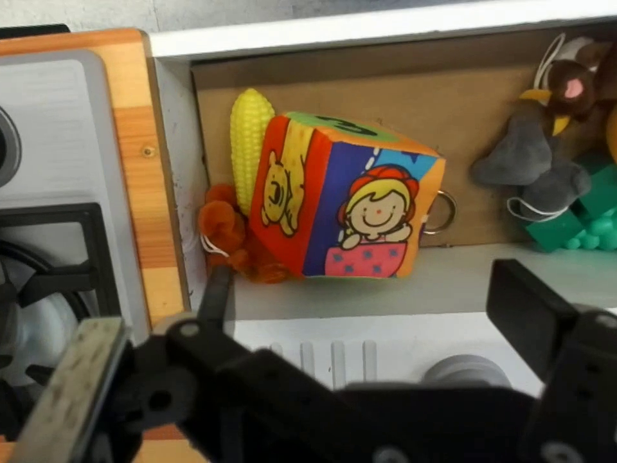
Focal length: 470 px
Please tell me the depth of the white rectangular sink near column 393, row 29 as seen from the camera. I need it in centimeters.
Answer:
25.9 cm
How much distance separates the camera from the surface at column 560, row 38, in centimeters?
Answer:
29.8 cm
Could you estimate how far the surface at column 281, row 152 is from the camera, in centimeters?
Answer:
28.2 cm
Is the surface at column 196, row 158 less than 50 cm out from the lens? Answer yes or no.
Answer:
yes
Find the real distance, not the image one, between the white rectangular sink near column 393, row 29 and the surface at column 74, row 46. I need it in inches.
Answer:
6.6 in
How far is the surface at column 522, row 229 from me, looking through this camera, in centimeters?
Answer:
34.3 cm
